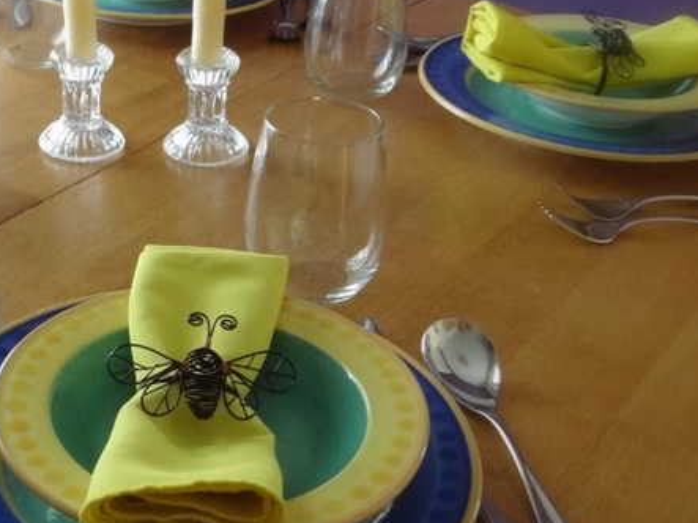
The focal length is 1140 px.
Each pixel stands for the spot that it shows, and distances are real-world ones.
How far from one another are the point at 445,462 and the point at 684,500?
14 cm

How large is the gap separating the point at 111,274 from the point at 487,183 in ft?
1.13

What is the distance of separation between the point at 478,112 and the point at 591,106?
0.32ft

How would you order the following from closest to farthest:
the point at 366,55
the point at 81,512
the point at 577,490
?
1. the point at 81,512
2. the point at 577,490
3. the point at 366,55

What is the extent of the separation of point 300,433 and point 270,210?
0.17 metres

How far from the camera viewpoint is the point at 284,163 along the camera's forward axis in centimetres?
71

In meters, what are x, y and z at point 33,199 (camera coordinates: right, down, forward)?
(-0.25, -0.05, 0.88)

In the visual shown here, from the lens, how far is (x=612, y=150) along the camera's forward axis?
0.99 metres

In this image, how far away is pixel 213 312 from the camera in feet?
2.16

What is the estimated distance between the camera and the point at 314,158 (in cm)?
70

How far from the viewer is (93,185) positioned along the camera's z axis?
906mm

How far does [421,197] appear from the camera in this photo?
0.94m

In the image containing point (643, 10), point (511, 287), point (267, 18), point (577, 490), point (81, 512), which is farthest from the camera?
point (643, 10)

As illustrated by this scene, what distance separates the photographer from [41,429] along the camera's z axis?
57 cm

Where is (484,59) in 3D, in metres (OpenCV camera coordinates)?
(0.12, -0.18, 1.03)

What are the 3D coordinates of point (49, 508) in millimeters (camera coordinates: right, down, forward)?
(-152, 125, 567)

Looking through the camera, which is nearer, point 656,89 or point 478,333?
point 478,333

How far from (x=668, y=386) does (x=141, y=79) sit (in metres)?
0.58

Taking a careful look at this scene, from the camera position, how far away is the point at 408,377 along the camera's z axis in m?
0.65

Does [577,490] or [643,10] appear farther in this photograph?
[643,10]

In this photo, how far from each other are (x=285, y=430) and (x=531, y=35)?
0.53 metres

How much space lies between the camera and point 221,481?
51 cm

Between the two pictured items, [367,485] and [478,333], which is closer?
[367,485]
